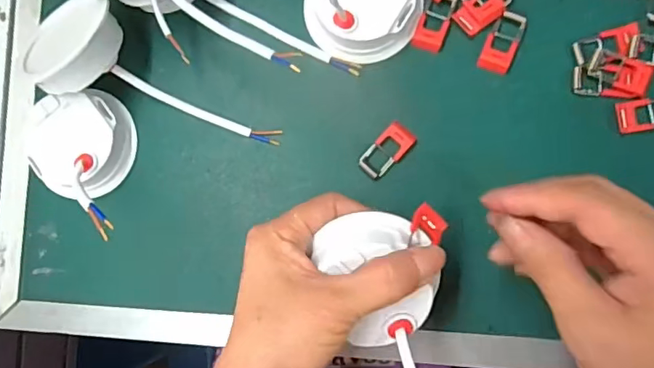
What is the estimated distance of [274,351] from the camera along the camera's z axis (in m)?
0.23

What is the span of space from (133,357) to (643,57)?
627 millimetres

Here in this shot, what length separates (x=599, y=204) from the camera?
22.1 centimetres

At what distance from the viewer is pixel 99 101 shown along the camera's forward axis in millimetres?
324

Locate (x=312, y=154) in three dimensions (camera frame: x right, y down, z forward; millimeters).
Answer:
(-11, -18, 334)

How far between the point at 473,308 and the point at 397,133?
4.55 inches

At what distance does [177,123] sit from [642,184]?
28.8cm

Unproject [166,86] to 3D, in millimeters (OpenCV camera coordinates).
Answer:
(-106, -63, 340)

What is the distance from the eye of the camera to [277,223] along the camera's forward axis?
0.836ft

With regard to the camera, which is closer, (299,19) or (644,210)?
(644,210)

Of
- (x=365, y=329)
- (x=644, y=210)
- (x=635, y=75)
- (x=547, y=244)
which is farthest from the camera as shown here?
(x=635, y=75)

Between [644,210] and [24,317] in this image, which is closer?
[644,210]

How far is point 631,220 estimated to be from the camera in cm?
21.5

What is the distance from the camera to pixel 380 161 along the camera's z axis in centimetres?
32.7

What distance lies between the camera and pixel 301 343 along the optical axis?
0.733ft

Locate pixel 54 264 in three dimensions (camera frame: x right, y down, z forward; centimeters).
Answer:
(-18.3, 5.4, 33.4)

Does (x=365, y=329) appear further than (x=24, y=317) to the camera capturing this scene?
No

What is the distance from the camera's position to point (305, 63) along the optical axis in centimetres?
33.5

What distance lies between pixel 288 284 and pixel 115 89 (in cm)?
19.0

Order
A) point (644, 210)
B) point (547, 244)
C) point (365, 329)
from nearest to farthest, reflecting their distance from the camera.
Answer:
point (644, 210) < point (547, 244) < point (365, 329)

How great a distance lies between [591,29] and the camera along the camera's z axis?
0.33m

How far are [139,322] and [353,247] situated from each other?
0.18 metres

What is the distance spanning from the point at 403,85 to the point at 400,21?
0.125ft
